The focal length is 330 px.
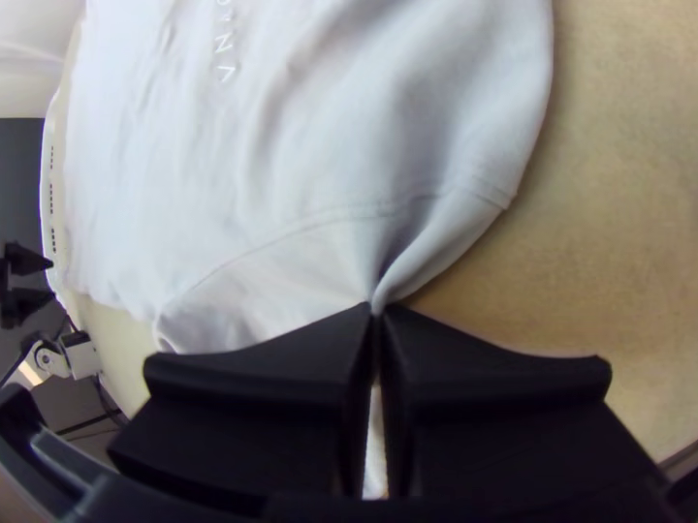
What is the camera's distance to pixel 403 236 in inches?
3.98

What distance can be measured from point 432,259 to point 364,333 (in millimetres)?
35

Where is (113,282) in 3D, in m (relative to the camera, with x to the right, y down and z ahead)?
(-0.204, 0.024, 0.235)

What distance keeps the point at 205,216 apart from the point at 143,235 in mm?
82

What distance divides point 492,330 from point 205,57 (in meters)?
0.187

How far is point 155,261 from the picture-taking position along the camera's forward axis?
0.189 meters

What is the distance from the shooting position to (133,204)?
0.674 feet

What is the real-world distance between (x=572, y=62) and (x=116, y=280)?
0.317 m

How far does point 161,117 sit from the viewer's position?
0.173 meters

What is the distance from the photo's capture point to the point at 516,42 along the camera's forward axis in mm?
71

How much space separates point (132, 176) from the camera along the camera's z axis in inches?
8.11

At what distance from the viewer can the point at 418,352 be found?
58 millimetres

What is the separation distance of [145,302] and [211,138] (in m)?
0.131

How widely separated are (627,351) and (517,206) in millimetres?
61

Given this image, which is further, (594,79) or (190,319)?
(190,319)

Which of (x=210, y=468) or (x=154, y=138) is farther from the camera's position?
(x=154, y=138)

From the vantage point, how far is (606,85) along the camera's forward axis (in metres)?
0.063

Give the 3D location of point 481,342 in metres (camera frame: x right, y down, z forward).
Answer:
(0.026, 0.017, 0.062)

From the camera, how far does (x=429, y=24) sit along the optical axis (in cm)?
8.0

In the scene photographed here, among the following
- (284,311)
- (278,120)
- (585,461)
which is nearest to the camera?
(585,461)

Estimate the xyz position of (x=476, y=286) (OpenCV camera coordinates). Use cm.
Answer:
(3.9, 0.8, 9.8)

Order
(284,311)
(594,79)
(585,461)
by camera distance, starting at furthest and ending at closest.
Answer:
(284,311)
(594,79)
(585,461)

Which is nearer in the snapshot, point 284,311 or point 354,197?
point 354,197
